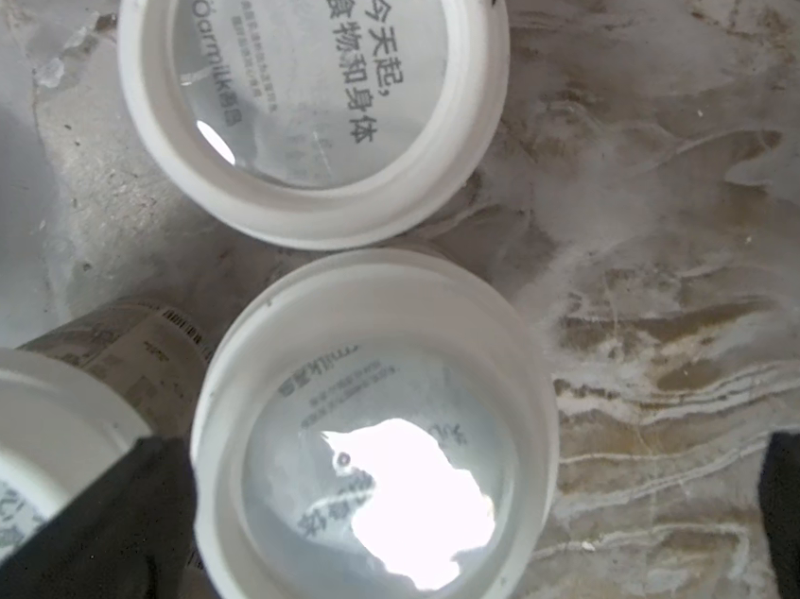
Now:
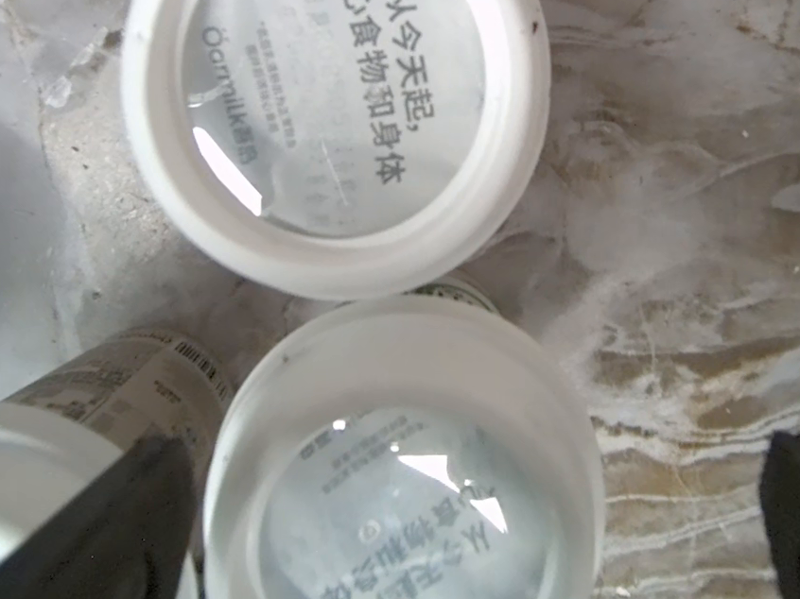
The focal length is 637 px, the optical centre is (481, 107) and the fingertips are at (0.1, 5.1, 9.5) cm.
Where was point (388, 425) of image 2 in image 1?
[362, 368]
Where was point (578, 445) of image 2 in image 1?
[536, 386]
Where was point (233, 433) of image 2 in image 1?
[219, 369]
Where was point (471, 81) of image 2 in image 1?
[436, 50]
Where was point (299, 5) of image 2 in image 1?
out of view
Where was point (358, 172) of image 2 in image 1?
[334, 132]
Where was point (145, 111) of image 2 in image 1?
[140, 71]
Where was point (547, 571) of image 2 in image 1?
[505, 500]
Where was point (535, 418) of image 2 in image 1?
[497, 357]
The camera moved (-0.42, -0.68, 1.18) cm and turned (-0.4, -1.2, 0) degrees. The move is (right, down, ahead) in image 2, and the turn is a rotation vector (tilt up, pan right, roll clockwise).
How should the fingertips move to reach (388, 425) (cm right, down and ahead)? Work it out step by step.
Match in image 1: (362, 368)
Lens distortion: small
Corrected for the turn = (362, 368) rotated by (0.4, 1.2, 0) degrees = (376, 362)
Shift in y = 362 - 425 = -63 px
Pixels from centre = 362 - 107 = 255 px
Depth = (focal length * move down - pixels from centre * move ahead) / shift = (637 * (-0.68) - 255 * 1.18) / (-63) = (-433.16 - 300.9) / (-63) = -734.06 / (-63) = 11.7 cm
Right of the camera: about -1.7 cm
Down from the camera: about 5.5 cm
Offset = (right, down, depth) - fingertips = (-1.7, 5.5, 11.7) - (0.1, 5.1, 9.5) = (-1.8, 0.4, 2.2) cm
Would closing now pinch that exact spot? no
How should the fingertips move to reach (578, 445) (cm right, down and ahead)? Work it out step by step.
Match in image 1: (536, 386)
Lens distortion: small
Corrected for the turn = (536, 386) rotated by (0.4, 1.2, 0) degrees = (549, 381)
Shift in y = 381 - 445 = -64 px
Pixels from centre = 381 - 107 = 274 px
Depth = (focal length * move down - pixels from centre * move ahead) / shift = (637 * (-0.68) - 274 * 1.18) / (-64) = (-433.16 - 323.32) / (-64) = -756.48 / (-64) = 11.8 cm
Right of the camera: about 1.8 cm
Down from the camera: about 5.9 cm
Offset = (right, down, depth) - fingertips = (1.8, 5.9, 11.8) - (0.1, 5.1, 9.5) = (1.7, 0.8, 2.3) cm
Would closing now pinch that exact spot? no
